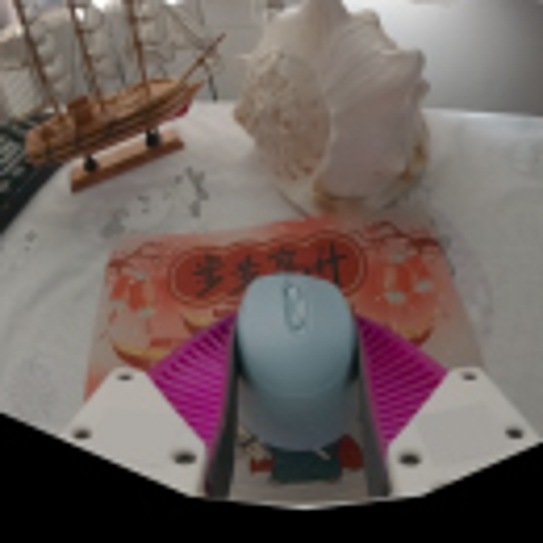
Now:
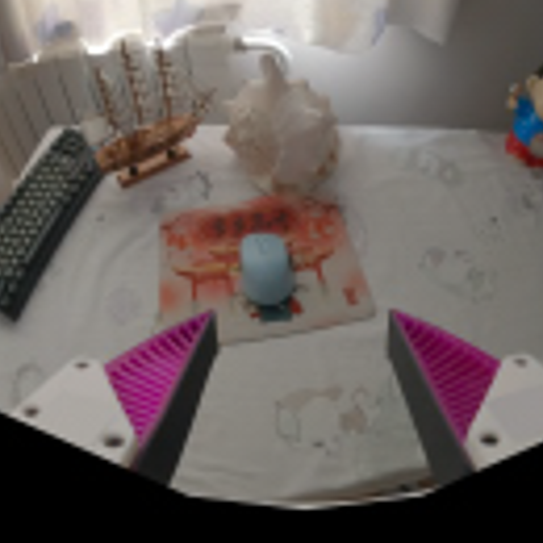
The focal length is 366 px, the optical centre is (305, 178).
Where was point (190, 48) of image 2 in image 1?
[202, 0]
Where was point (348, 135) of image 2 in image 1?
[439, 121]
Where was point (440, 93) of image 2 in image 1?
[539, 81]
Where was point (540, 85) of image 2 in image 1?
out of view
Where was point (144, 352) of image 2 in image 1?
on the gripper
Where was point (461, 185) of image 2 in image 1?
out of view
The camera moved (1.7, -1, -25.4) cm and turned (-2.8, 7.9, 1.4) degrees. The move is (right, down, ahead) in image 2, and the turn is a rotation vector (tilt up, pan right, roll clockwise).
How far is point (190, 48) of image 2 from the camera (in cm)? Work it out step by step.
Match in image 1: (202, 0)
Lens distortion: too large to triangulate
Estimated depth ≈ 70.3 cm
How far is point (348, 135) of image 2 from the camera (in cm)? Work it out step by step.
Match in image 1: (439, 121)
Lens distortion: too large to triangulate
Estimated depth ≈ 66.8 cm
